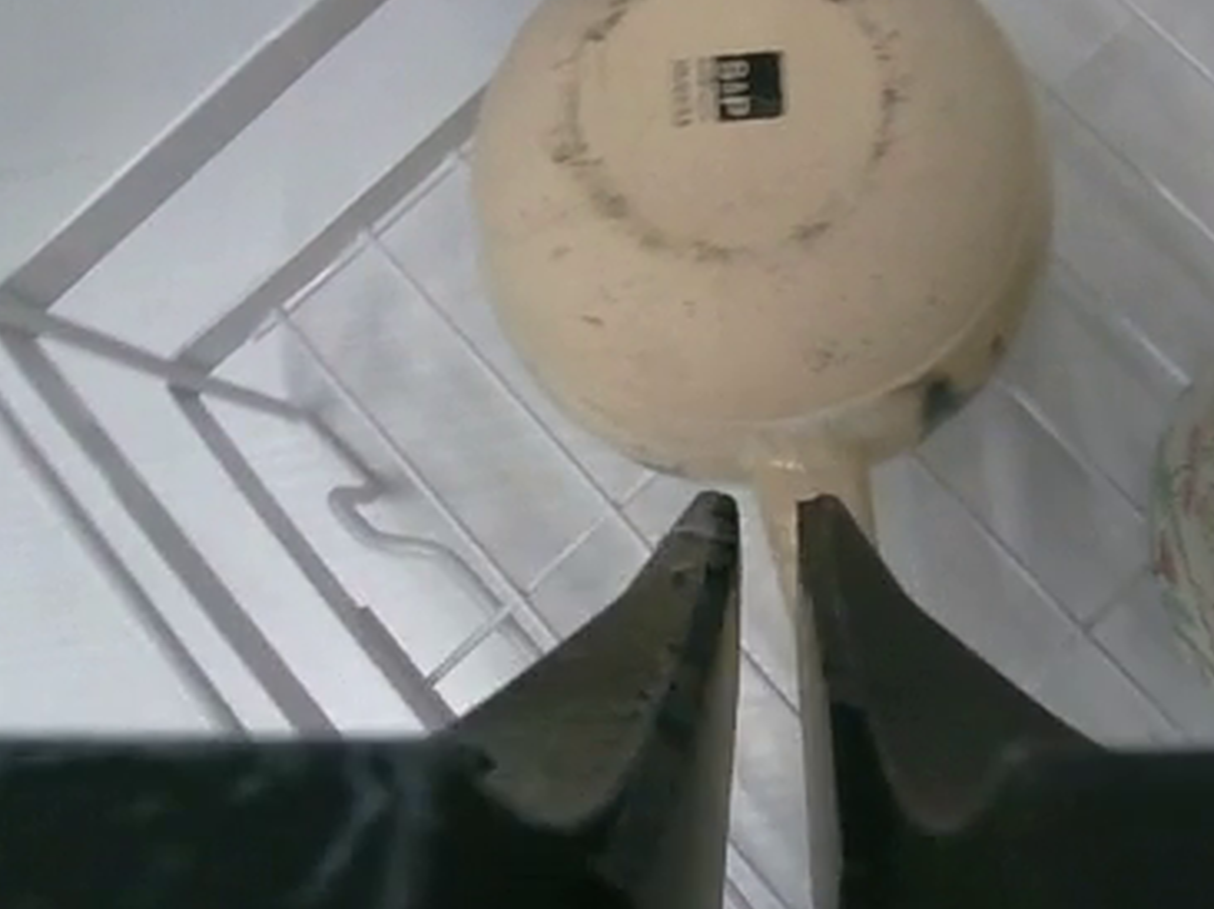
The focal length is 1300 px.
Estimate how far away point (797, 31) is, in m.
0.193
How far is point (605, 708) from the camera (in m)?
0.085
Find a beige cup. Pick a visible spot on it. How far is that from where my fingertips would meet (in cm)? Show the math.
Where the fingertips would meet: at (768, 521), depth ≈ 14.9 cm
Beige cup: at (764, 160), depth ≈ 18.9 cm
Forward = object depth - fingertip depth = 18.9 - 14.9 = 4.0 cm
Right of the fingertips ≈ -0.1 cm
Down from the fingertips ≈ -4.8 cm
Distance = √(forward² + right² + down²) = √(4.0² + (-0.1)² + (-4.8)²) = 6.2 cm
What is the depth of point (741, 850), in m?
0.292
